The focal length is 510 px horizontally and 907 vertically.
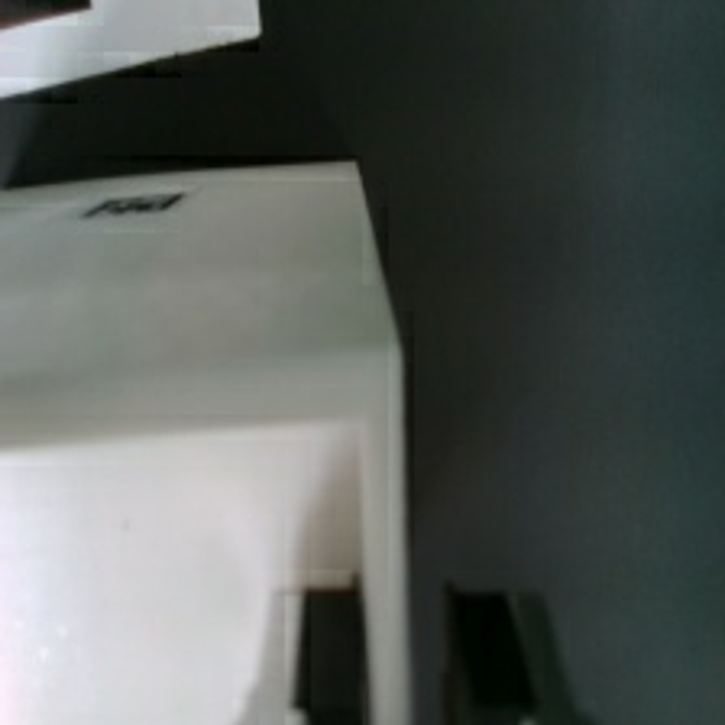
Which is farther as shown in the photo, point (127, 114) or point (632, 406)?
point (632, 406)

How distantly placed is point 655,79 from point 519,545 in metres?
0.103

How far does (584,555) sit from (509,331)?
6.1 centimetres

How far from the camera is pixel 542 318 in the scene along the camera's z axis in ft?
0.598

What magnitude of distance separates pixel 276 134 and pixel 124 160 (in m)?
0.048

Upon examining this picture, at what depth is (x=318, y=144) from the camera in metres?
0.167

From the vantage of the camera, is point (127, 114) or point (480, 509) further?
point (480, 509)

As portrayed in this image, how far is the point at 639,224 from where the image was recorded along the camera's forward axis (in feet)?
0.586

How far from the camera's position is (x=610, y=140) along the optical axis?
173 mm

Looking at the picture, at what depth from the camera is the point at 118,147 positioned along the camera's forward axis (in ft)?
0.534

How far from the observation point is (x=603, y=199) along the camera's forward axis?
0.176 meters

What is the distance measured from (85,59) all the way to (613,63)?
0.168m

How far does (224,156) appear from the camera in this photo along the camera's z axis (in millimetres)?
166

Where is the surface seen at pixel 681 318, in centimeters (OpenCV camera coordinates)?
(11.3, -0.8, 18.5)

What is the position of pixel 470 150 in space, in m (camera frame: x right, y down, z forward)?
(0.034, -0.039, 0.170)

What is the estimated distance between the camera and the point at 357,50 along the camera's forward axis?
16.3 cm

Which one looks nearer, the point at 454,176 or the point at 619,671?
the point at 454,176
